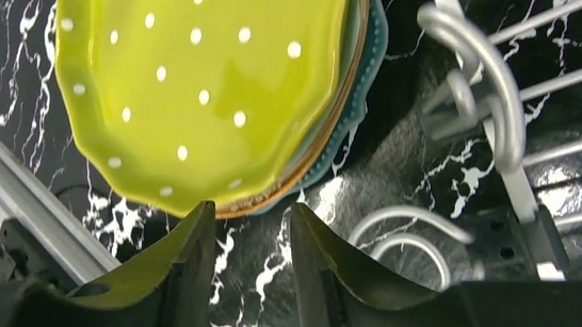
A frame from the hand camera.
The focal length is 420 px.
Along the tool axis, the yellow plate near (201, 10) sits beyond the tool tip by 0.12 m.
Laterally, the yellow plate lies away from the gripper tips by 0.03 m left.
